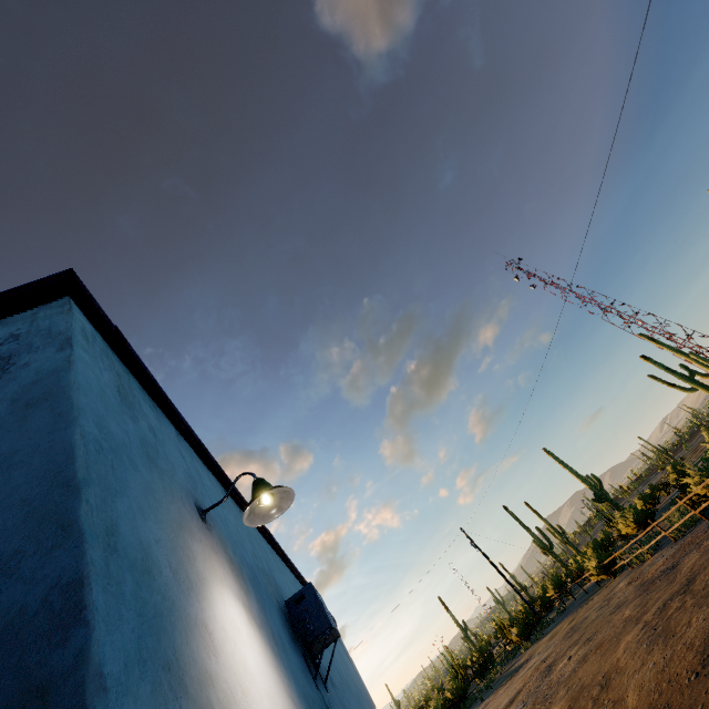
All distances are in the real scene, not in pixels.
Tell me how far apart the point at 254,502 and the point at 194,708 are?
5.15 feet

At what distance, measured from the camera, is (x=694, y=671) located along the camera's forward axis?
466cm

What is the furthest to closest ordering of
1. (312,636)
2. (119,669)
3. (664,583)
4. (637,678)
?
(664,583)
(637,678)
(312,636)
(119,669)

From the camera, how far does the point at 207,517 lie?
3.14 meters

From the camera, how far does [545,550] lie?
36.7 meters

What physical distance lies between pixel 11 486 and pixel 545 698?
13.9m

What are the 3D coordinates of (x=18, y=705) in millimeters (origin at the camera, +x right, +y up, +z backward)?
(-938, -978, -989)

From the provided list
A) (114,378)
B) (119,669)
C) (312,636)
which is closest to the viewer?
(119,669)

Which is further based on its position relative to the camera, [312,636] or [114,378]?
[312,636]

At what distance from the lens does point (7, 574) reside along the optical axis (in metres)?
1.25

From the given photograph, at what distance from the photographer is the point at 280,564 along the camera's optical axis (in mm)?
6473

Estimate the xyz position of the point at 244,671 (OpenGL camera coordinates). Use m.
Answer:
(-0.64, -1.86, -2.07)

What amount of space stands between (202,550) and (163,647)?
1.18 metres

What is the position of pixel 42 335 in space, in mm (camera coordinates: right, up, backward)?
(-2026, 126, -2303)

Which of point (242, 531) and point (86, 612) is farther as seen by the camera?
point (242, 531)

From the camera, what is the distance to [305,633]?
412 cm

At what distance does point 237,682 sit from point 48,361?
82.5 inches

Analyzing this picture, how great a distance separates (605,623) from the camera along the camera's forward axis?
1144 centimetres

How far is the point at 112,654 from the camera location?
111cm

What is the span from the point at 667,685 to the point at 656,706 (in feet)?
1.15

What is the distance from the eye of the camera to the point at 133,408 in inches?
107

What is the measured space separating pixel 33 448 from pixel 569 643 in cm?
1871
